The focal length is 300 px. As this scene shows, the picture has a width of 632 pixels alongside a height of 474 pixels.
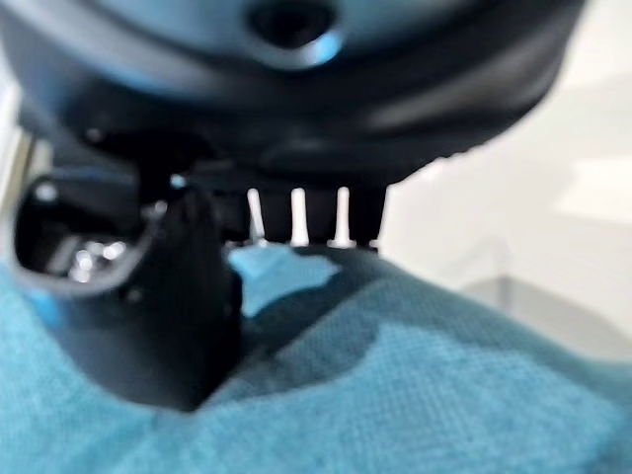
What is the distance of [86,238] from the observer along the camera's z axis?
6.2cm

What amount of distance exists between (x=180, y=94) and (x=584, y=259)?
0.271 meters

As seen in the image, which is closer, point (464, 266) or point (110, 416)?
point (110, 416)

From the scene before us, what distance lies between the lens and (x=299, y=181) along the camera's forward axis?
0.076 metres

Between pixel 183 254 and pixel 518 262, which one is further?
pixel 518 262

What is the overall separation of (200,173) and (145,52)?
1.11 inches

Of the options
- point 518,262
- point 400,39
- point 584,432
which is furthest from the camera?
point 518,262

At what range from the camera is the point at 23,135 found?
1.657 feet

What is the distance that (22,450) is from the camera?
0.083 meters

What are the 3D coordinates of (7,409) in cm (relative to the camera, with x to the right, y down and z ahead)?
(-9.2, 4.8, 8.7)

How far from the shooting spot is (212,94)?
0.049 metres

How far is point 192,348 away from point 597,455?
92mm

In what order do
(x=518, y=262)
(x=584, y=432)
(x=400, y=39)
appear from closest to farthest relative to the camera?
1. (x=400, y=39)
2. (x=584, y=432)
3. (x=518, y=262)

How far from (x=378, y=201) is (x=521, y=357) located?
0.209ft

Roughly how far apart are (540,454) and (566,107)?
0.267 metres

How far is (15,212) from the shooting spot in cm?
6.0

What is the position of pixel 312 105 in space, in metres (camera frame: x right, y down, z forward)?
(0.000, -0.024, 0.051)

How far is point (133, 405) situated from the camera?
0.079m

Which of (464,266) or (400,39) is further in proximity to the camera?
(464,266)

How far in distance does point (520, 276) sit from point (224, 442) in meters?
0.247

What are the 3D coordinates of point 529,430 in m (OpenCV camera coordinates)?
(0.050, 0.043, 0.070)

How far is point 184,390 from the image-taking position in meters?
0.076

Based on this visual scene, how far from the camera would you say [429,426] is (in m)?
0.074
